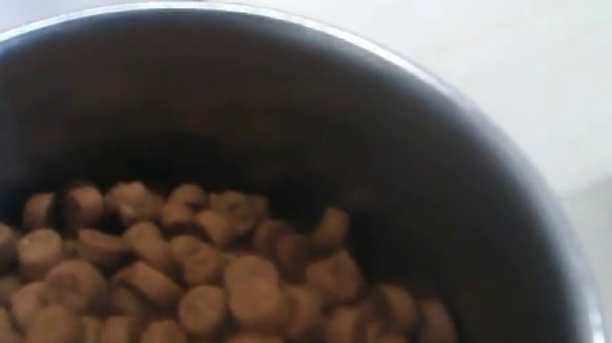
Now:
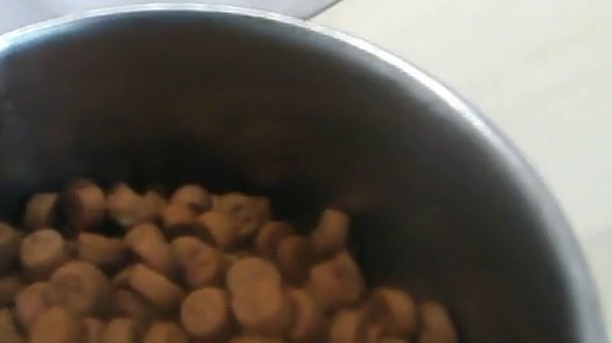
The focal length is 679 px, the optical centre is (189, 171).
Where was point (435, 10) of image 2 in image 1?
[317, 8]
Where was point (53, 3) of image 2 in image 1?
out of view
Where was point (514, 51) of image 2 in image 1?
[399, 51]
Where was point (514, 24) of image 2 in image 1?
[396, 27]
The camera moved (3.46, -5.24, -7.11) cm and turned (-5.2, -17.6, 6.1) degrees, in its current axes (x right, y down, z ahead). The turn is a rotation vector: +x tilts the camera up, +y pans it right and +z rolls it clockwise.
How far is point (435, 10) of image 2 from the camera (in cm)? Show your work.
Match in image 1: (317, 8)
Lens distortion: small
With the camera's turn undone = (317, 8) rotated by (5.2, 17.6, -6.1) degrees = (536, -109)
Shift in y = -109 − 10 = -119 px
Pixels from centre = -109 − 171 = -280 px
Depth = (focal length × move down − pixels from centre × move ahead) ÷ shift = (679 × (-5.24) − (-280) × (-7.11)) ÷ (-119) = (-3557.96 − 1990.8) ÷ (-119) = -5548.76 ÷ (-119) = 46.6 cm
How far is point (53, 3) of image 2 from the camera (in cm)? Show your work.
Match in image 1: out of view, so can't triangulate
Depth ≈ 45.7 cm
